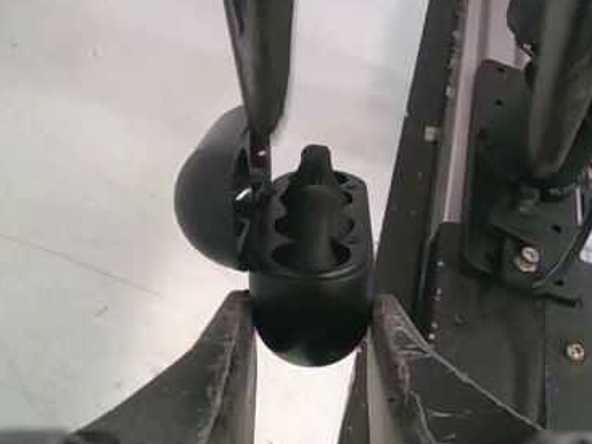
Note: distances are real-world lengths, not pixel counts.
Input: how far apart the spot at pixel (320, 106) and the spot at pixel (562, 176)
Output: Estimated: 150 mm.
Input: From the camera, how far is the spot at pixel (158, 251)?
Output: Close to 334 mm.
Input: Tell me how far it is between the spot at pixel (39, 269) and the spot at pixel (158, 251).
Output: It's about 53 mm.
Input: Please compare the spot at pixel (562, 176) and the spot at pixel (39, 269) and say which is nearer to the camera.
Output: The spot at pixel (39, 269) sits closer.
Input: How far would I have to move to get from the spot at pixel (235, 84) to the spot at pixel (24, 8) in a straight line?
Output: Around 134 mm.
